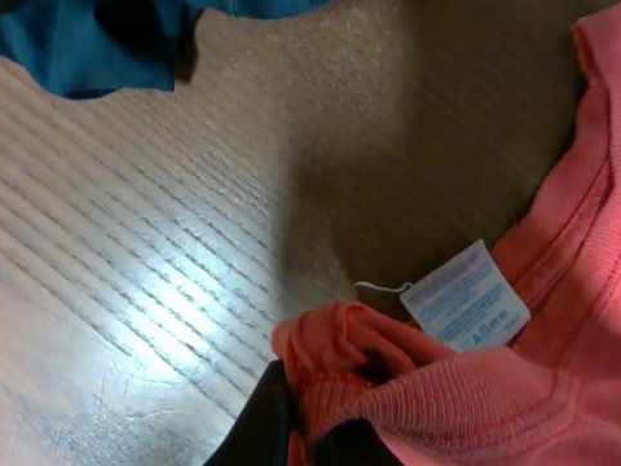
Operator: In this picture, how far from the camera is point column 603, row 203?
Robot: 13.6 cm
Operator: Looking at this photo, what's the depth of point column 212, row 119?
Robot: 13.5 cm
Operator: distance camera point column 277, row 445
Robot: 6.0 cm
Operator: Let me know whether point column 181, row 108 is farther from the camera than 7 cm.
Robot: yes
